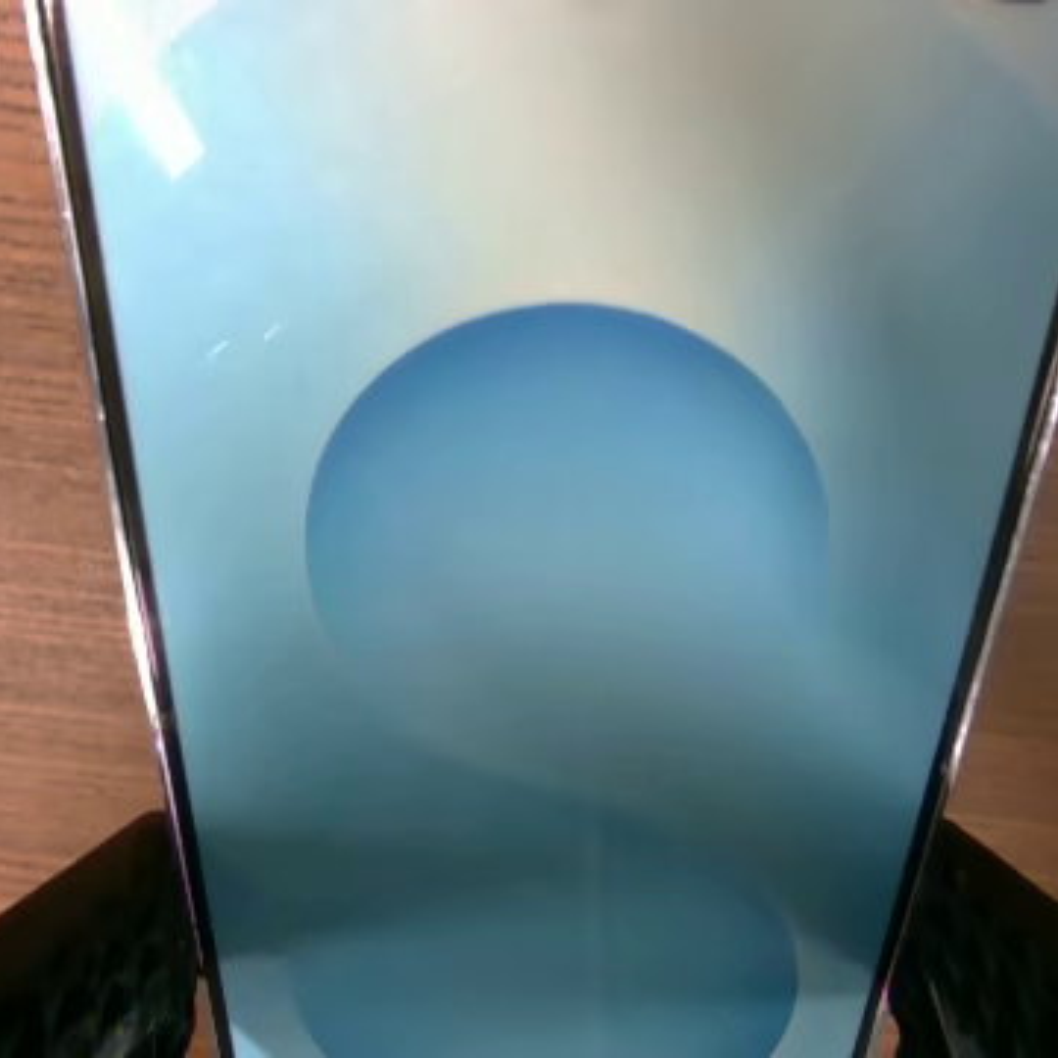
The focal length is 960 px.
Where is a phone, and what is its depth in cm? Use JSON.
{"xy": [583, 283], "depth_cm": 6.5}
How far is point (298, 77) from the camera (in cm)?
6.0
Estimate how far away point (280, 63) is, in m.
0.060
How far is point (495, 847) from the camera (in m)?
0.083
